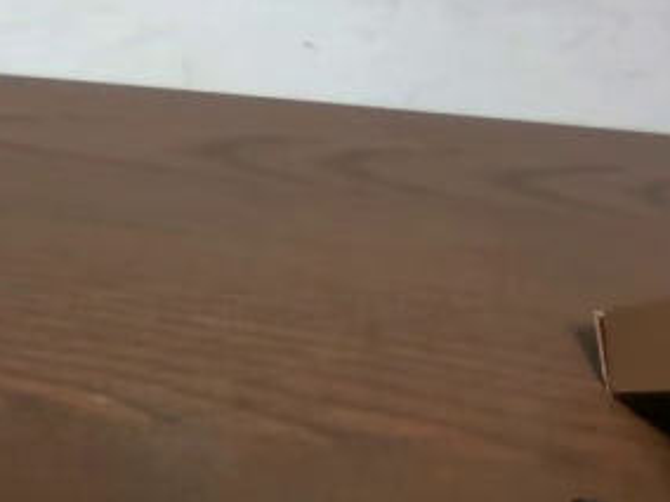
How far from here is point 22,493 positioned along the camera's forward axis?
0.876ft

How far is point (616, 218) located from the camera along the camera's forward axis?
0.52m

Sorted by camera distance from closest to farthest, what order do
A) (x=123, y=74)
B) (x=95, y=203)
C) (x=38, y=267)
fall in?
(x=38, y=267)
(x=95, y=203)
(x=123, y=74)

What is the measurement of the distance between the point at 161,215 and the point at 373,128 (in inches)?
7.99

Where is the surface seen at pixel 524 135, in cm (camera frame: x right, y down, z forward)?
(13.6, -8.5, 60.5)

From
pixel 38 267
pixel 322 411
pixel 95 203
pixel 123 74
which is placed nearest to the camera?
pixel 322 411

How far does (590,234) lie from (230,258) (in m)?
0.22

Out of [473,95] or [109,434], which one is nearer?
[109,434]

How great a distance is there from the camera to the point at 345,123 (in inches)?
23.06

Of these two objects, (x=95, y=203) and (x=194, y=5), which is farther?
(x=194, y=5)

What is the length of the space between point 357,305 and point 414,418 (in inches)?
3.07

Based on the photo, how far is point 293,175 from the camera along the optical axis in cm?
50.7

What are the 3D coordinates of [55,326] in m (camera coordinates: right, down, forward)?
(-0.132, 0.036, 0.346)

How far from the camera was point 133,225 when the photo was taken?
1.406 feet

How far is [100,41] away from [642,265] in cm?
40.3

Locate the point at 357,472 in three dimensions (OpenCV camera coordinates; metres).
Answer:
(0.008, 0.088, 0.307)

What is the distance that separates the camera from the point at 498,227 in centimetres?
48.7

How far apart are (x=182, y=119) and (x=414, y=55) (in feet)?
0.58

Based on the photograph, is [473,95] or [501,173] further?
[473,95]

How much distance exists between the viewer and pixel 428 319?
1.309ft

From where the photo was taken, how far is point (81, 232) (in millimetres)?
416

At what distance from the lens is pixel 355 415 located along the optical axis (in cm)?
33.4

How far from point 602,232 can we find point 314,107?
22.7 centimetres
